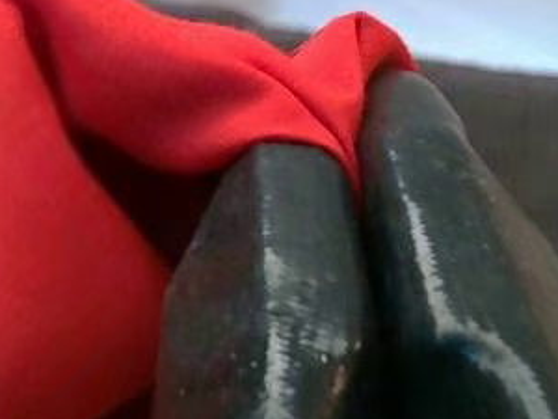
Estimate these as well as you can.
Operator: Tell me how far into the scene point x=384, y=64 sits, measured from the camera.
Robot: 9.5 centimetres
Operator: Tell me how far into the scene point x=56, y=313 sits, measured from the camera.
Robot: 7.4 centimetres
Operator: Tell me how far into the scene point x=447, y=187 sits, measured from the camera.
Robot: 6.6 centimetres
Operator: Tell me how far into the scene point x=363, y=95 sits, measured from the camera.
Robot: 8.7 centimetres
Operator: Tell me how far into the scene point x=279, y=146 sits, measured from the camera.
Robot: 7.3 centimetres
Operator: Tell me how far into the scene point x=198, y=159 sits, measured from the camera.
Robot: 7.6 centimetres
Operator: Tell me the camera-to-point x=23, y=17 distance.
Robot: 8.3 centimetres
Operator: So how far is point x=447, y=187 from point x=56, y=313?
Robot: 3.9 centimetres
